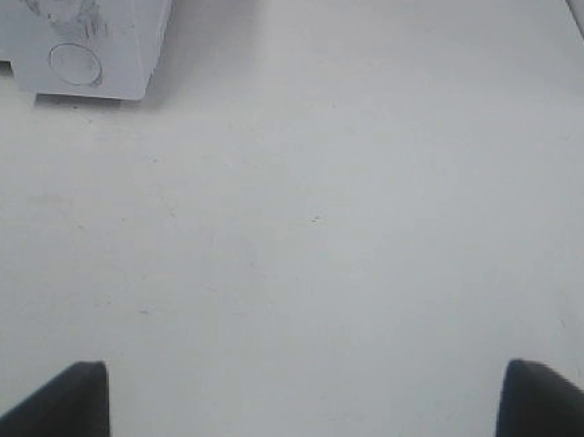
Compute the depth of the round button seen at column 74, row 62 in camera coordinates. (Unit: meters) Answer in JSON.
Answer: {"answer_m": 0.484}
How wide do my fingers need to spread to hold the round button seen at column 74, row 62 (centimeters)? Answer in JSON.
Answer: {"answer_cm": 3.6}
